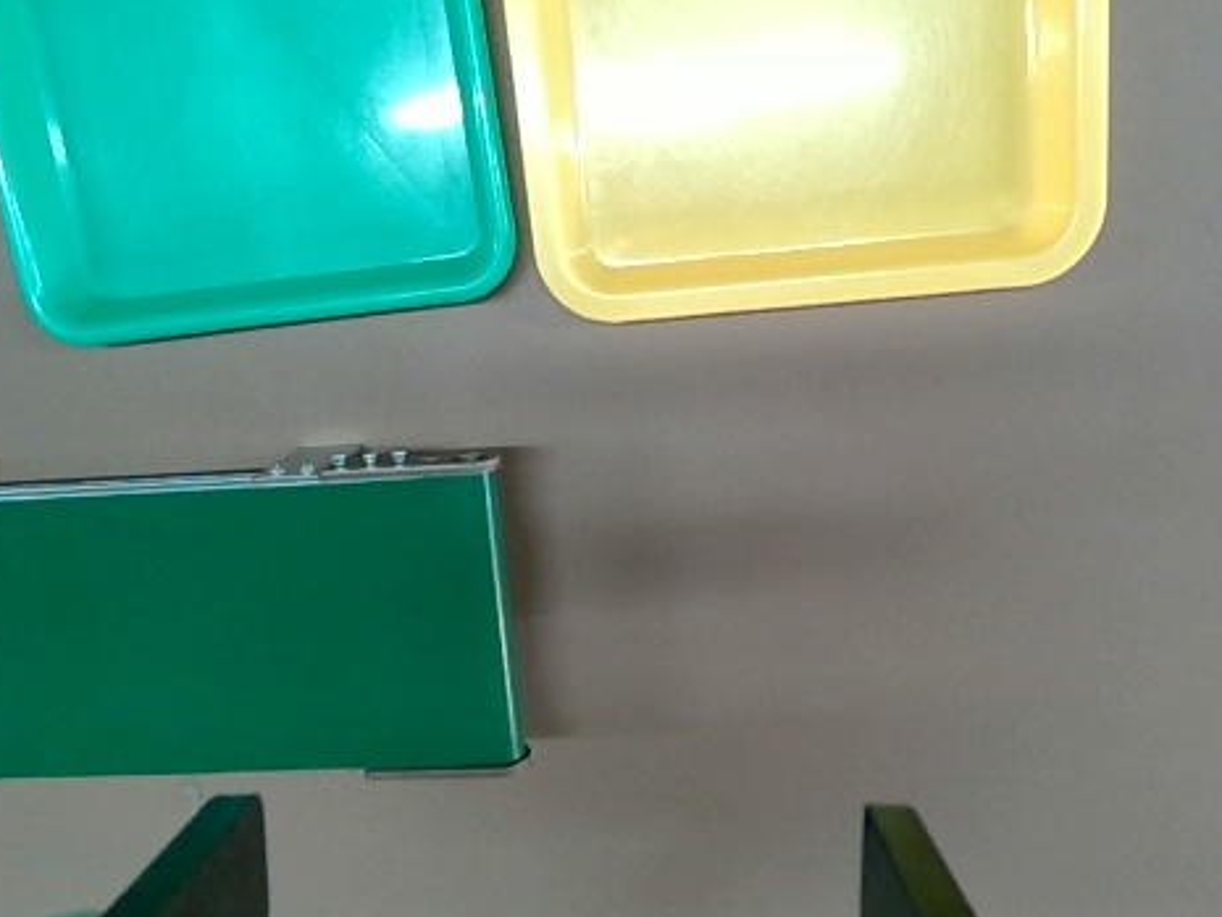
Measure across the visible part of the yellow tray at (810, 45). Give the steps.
True size ≈ 26.6 cm
Opposite edges: (513, 72), (1105, 72)
Size in pixels = 1105 - 513 = 592 px
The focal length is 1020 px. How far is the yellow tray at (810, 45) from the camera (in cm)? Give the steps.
Distance = focal length · true size / size in pixels = 1020 · 26.6 / 592 = 45.8 cm
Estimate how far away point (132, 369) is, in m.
0.54
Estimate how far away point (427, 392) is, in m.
0.53
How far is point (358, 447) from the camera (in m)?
0.54
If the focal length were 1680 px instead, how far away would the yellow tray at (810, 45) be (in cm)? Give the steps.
Distance = focal length · true size / size in pixels = 1680 · 26.6 / 592 = 75.5 cm
